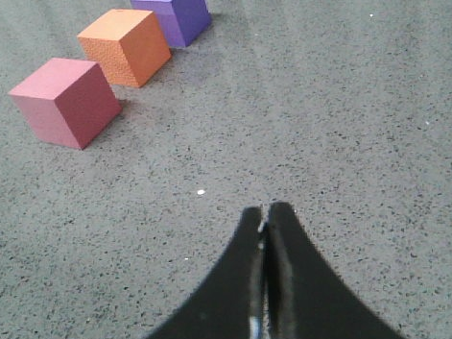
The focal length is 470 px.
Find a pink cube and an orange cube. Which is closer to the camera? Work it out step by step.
Pink cube: pixel (67, 103), depth ≈ 41.9 cm
Orange cube: pixel (125, 40), depth ≈ 47.8 cm
Compare the depths: 41.9 < 47.8
Closer to the camera: pink cube
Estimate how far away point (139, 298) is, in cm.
30.7
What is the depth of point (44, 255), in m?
0.350
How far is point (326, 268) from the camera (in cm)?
8.5
